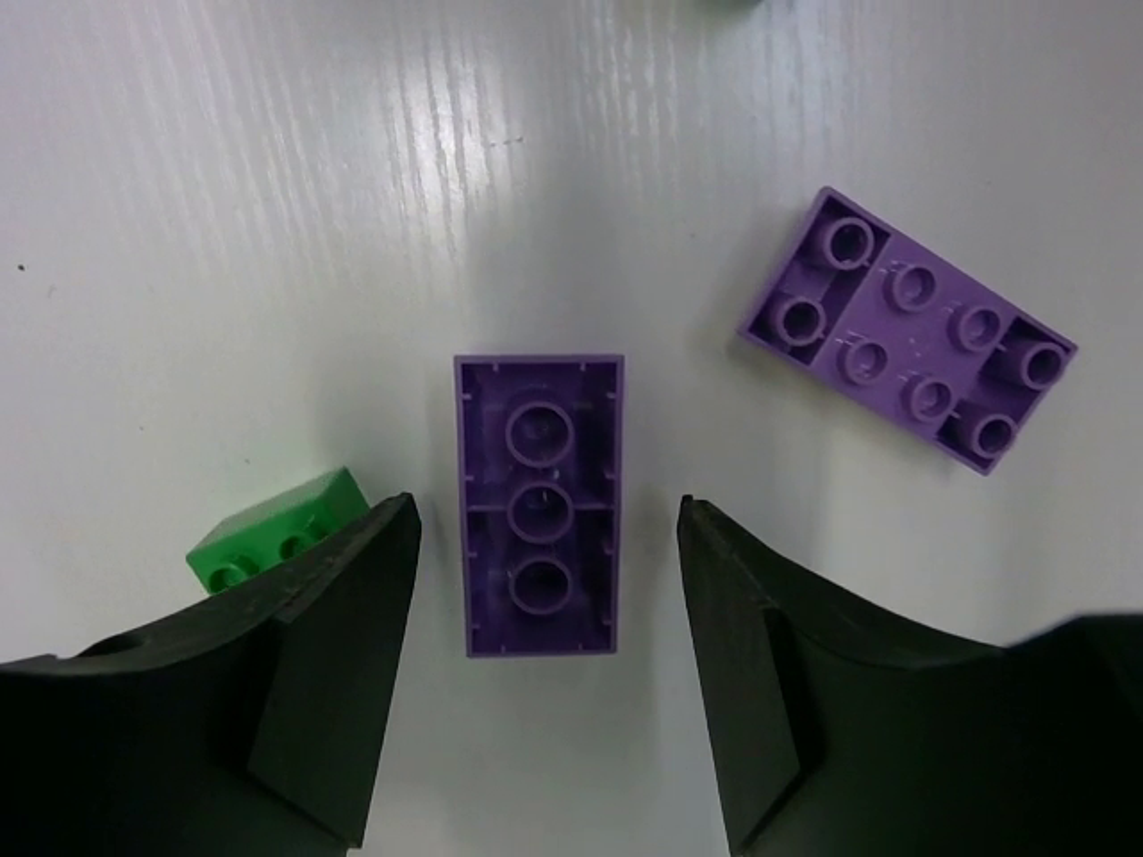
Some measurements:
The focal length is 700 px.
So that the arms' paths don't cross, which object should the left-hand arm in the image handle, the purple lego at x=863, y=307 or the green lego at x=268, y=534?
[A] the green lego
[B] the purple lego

A

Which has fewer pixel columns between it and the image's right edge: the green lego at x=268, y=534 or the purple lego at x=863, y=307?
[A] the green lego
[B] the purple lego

B

